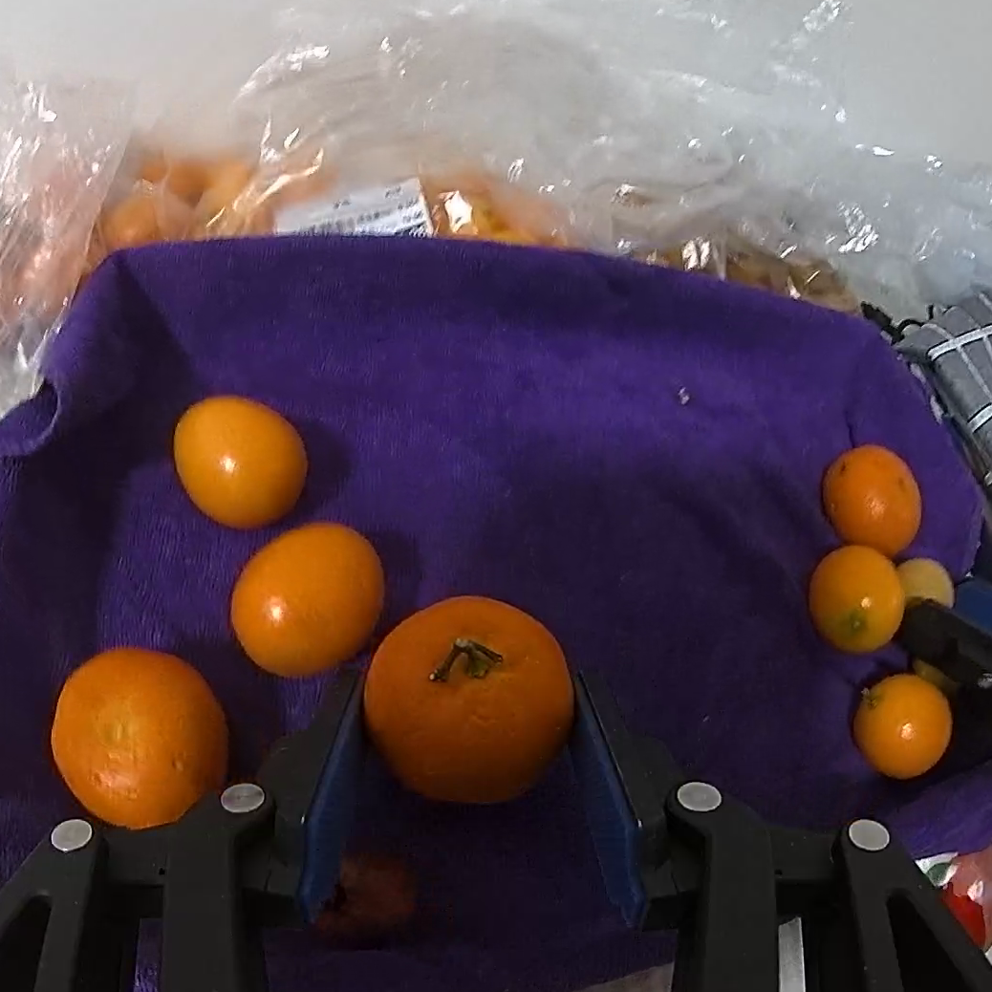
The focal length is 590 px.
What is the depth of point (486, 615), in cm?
11.0
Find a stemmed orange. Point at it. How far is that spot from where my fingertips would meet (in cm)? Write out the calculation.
Where the fingertips would meet: at (468, 689), depth ≈ 13.1 cm
Stemmed orange: at (467, 700), depth ≈ 9.8 cm
Ahead = object depth - fingertip depth = 9.8 - 13.1 = -3.3 cm
Right of the fingertips ≈ 0.0 cm
Down from the fingertips ≈ -0.7 cm
Distance = √(ahead² + right² + down²) = √((-3.3)² + 0.0² + (-0.7)²) = 3.4 cm
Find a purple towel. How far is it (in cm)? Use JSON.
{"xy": [527, 407], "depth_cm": 19.0}
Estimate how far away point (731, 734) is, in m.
0.142
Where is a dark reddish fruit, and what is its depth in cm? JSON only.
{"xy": [369, 896], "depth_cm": 9.4}
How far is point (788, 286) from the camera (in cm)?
23.1
